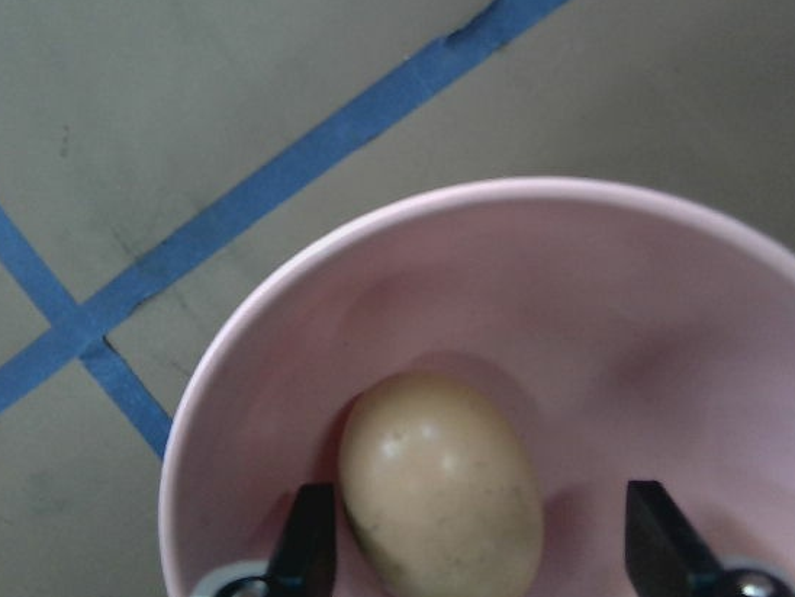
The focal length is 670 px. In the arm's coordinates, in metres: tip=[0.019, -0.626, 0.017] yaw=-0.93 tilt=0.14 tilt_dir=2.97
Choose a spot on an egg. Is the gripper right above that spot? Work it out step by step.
Egg: at (437, 474)
Spot straight below the gripper: (477, 513)
Offset right in the image ≈ -0.008 m
Offset up in the image ≈ 0.021 m
Image right, in the arm's axes = (cos(yaw), sin(yaw)) = (cos(-0.93), sin(-0.93)) = (0.598, -0.802)
Image up, in the arm's axes = (-sin(yaw), cos(yaw)) = (0.802, 0.598)
Move = offset right · image right + offset up · image up = -0.008 · (0.598, -0.802) + 0.021 · (0.802, 0.598) = (0.012, 0.019) m
Goal = tip + move = (0.019, -0.626) + (0.012, 0.019) = (0.031, -0.607) m
Length of the move = √(0.012² + 0.019²) = 0.022 m
Lined up (within 0.02 m)? 0.022 ≥ 0.02, so no
